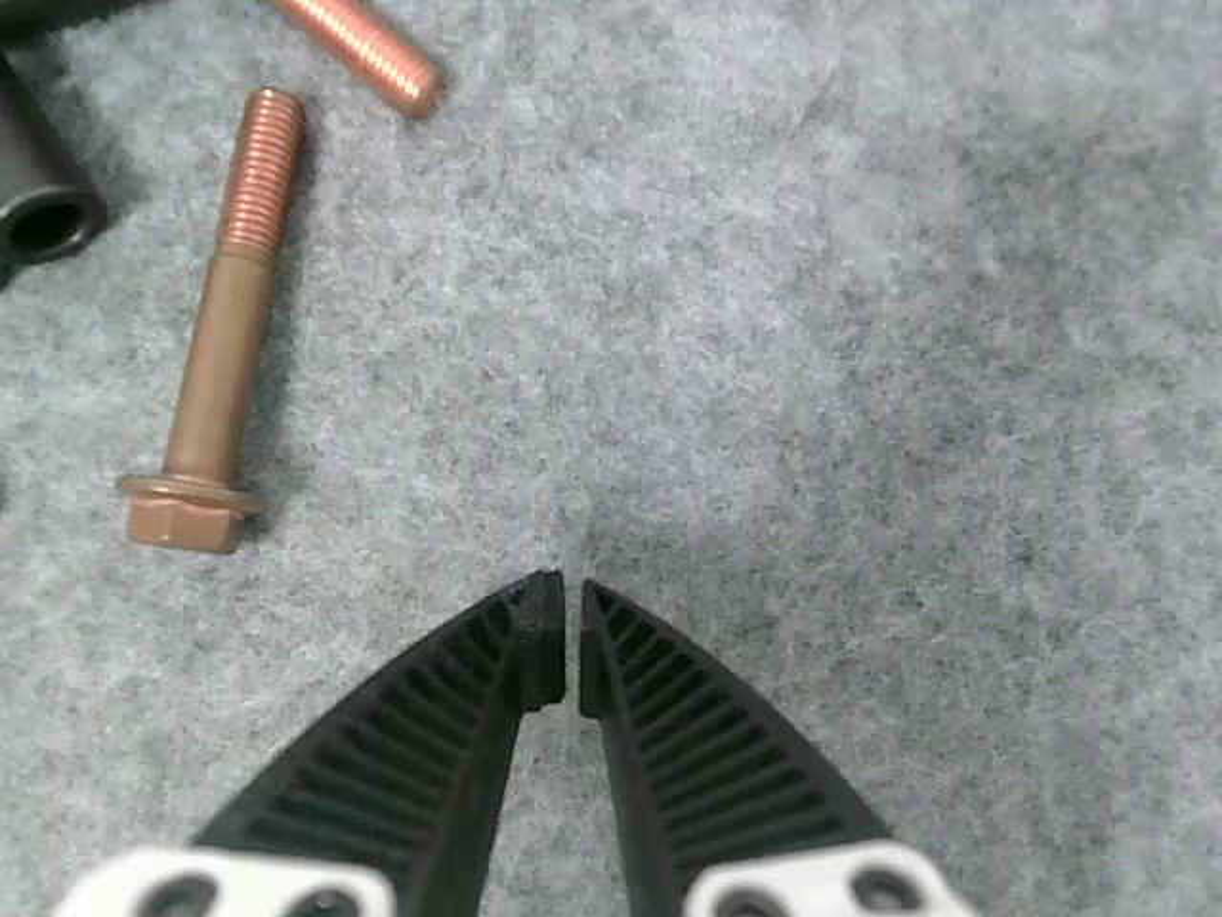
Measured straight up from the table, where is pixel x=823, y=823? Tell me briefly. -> Measured up from the table, pixel x=823, y=823 is at 5.2 centimetres.
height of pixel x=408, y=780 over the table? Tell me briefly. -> Measured up from the table, pixel x=408, y=780 is at 4.8 centimetres.
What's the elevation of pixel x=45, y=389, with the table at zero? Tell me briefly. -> Relative to the table, the height of pixel x=45, y=389 is 0.0 centimetres.
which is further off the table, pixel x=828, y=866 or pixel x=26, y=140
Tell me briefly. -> Of pixel x=828, y=866 and pixel x=26, y=140, pixel x=828, y=866 is higher.
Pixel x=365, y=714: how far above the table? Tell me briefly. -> Measured up from the table, pixel x=365, y=714 is at 4.0 centimetres.
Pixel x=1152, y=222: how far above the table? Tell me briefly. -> Pixel x=1152, y=222 is 0.0 centimetres above the table.
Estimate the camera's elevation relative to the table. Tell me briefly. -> The camera is 14.0 centimetres above the table.
